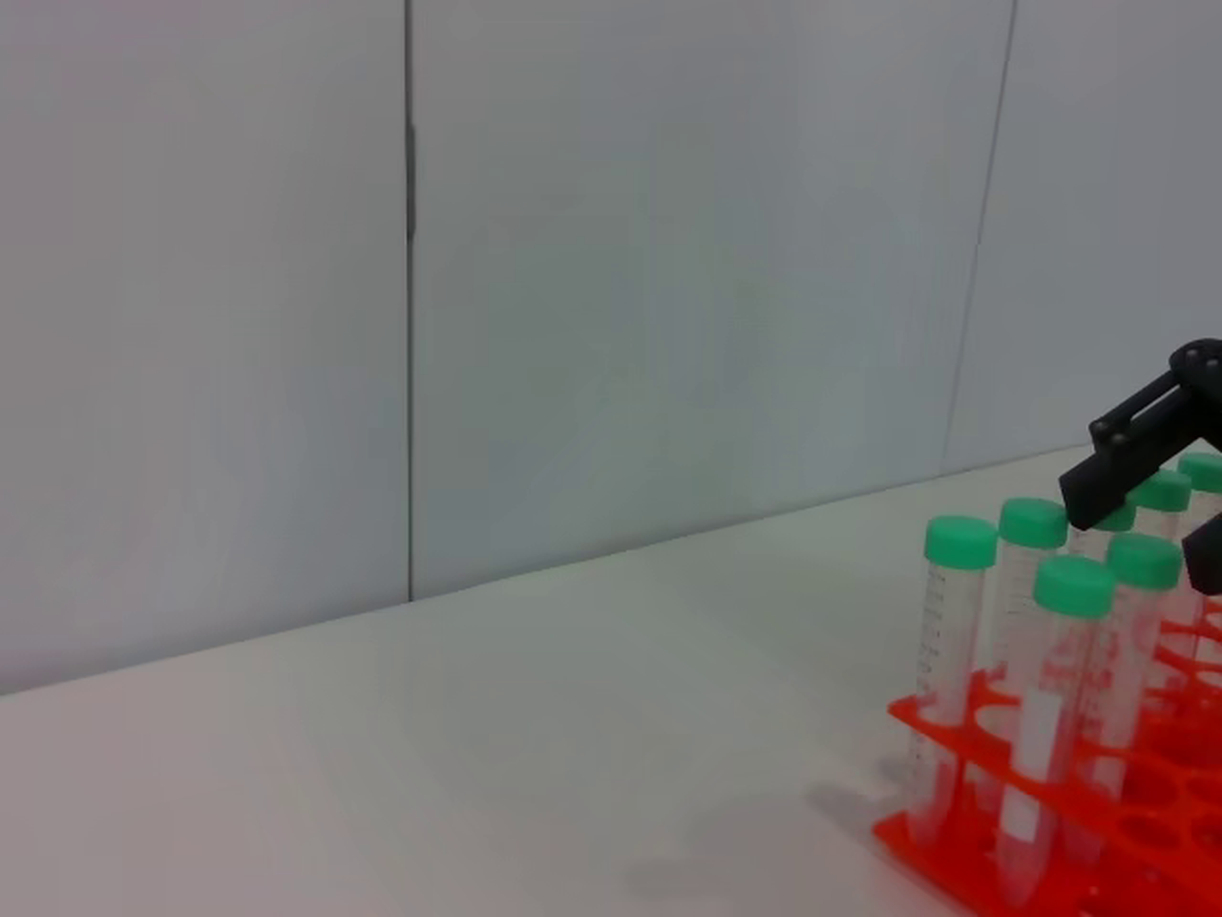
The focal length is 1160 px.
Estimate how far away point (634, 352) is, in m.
0.595
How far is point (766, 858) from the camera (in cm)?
38.7
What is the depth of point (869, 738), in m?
0.462
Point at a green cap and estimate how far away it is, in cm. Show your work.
Pixel: (961, 543)
Endpoints: (925, 543), (995, 543)
Span in the image = 995 - 925 = 70 px
True span ~ 2.0 cm
Distance from the camera = focal length * true span / span in the image = 1160 * 2.0 / 70 = 33.1 cm
